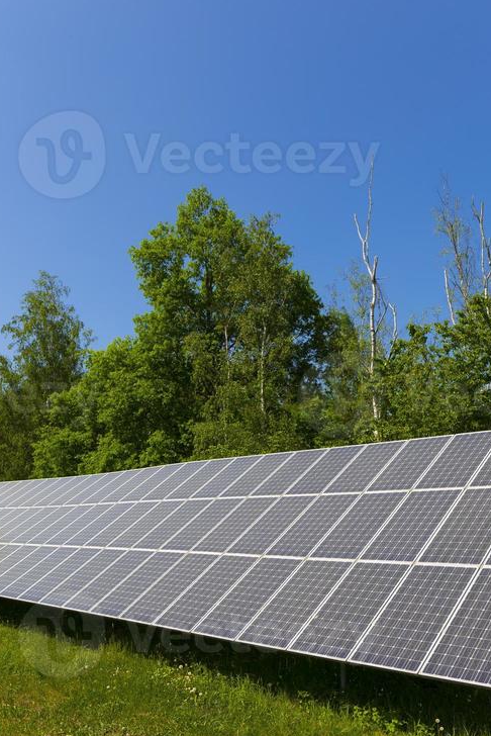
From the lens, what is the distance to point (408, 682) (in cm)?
863

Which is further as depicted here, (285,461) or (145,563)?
(285,461)

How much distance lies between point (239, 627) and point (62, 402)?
4148cm

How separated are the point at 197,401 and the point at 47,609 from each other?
82.6 feet

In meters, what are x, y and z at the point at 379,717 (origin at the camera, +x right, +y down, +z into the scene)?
(1.77, 4.60, 7.85)

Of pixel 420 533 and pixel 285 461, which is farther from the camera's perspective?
pixel 285 461

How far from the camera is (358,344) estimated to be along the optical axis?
37.5 meters

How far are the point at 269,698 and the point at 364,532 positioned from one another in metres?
2.91

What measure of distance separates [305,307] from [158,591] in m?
31.6

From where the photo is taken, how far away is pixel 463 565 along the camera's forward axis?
8077mm

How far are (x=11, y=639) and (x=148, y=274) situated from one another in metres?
33.6

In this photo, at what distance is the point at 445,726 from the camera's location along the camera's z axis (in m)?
7.50

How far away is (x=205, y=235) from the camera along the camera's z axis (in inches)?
1699

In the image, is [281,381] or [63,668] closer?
[63,668]

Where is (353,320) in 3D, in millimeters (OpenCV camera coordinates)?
(7117, -3073, 41076)

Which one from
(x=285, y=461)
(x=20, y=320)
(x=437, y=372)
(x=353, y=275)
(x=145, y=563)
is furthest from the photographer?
(x=20, y=320)

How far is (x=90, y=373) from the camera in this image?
44.8m

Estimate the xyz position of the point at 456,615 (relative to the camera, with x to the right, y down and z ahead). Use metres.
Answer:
(2.57, 3.01, 7.32)

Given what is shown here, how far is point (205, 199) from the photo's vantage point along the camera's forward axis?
44906 millimetres

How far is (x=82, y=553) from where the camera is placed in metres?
14.0

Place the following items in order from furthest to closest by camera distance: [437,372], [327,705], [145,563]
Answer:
[437,372] > [145,563] > [327,705]

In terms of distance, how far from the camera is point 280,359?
118 ft

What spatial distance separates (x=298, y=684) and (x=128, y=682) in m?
2.77
